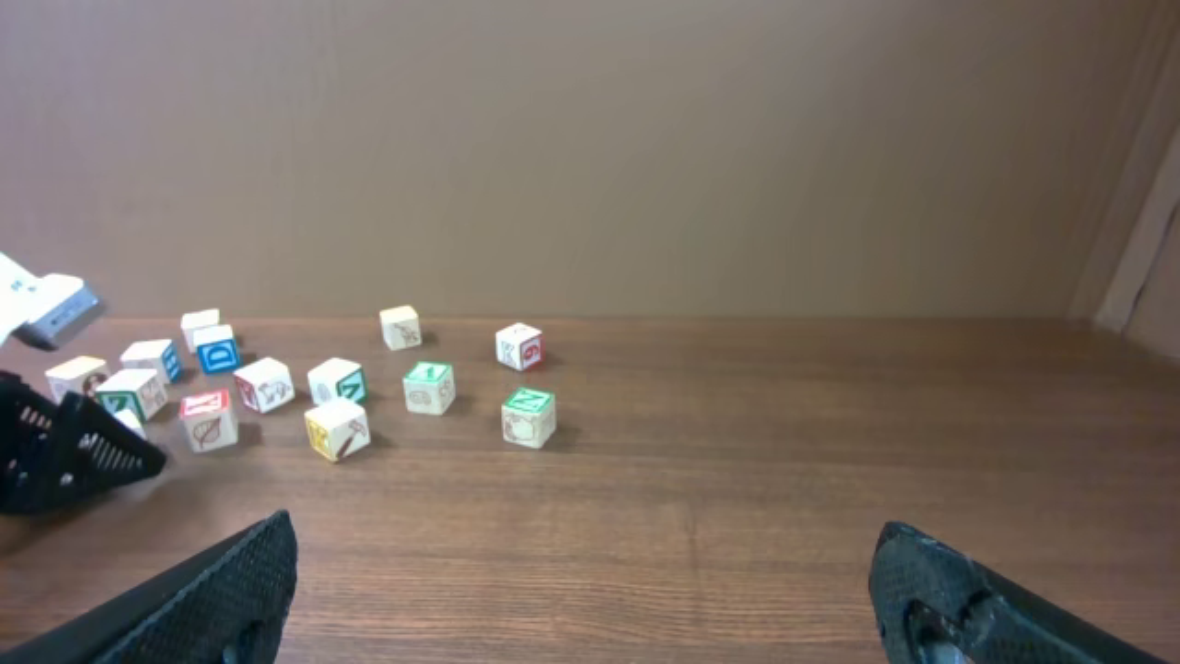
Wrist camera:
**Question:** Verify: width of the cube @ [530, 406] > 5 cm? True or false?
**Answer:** False.

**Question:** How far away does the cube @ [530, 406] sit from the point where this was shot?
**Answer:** Roughly 42.5 cm.

